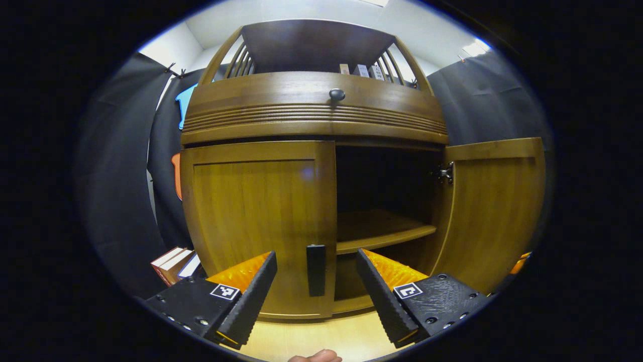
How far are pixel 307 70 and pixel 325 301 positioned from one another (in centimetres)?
104.6

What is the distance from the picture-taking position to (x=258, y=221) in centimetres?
23.8

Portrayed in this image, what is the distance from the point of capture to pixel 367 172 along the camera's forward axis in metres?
0.644

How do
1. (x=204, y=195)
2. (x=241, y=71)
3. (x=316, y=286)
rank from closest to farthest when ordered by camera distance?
(x=204, y=195) → (x=316, y=286) → (x=241, y=71)

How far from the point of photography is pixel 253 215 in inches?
9.27

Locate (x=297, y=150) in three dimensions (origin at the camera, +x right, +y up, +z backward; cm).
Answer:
(-3.5, 5.7, -23.7)

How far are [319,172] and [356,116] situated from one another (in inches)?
4.98

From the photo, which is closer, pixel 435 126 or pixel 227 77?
pixel 435 126

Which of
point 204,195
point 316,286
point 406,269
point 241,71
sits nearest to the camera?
point 406,269

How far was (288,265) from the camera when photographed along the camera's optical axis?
0.259 meters

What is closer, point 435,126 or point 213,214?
point 213,214

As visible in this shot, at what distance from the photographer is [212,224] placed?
0.726 feet

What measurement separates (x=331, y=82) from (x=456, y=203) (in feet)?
1.245

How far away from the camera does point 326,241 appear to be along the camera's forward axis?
0.873 feet

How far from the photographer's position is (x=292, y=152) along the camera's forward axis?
0.236 meters

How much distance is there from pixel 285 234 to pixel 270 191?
84 millimetres

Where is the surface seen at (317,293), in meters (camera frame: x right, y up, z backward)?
(-0.006, -0.273, -0.270)

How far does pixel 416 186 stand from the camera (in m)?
0.394

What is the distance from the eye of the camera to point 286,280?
0.263 m

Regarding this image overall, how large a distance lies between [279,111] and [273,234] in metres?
0.228

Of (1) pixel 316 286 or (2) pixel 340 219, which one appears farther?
(2) pixel 340 219

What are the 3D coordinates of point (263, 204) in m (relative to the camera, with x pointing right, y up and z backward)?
(-0.089, -0.039, -0.237)

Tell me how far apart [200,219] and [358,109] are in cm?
35.3
